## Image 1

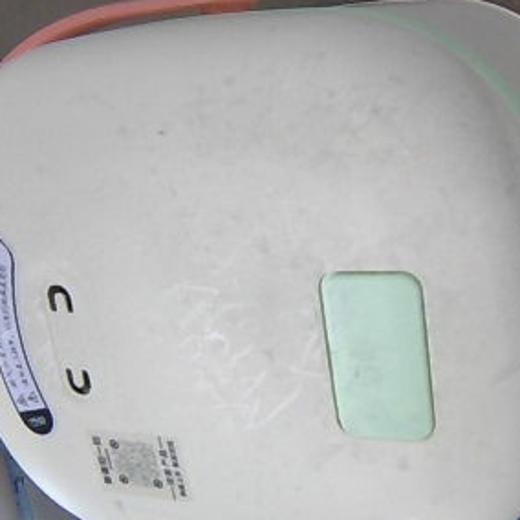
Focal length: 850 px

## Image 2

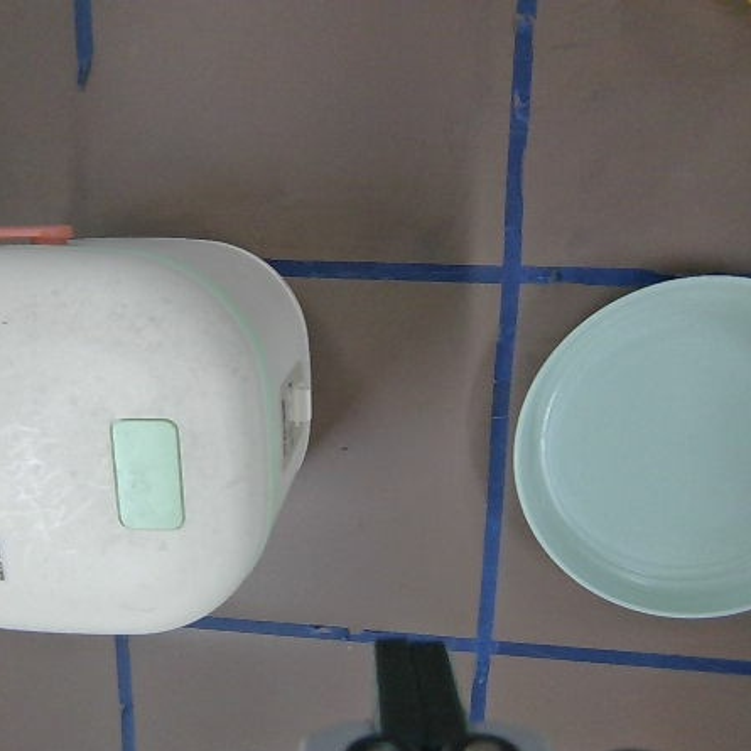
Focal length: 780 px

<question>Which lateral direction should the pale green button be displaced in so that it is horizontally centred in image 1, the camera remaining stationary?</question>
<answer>left</answer>
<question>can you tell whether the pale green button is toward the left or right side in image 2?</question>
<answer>left</answer>
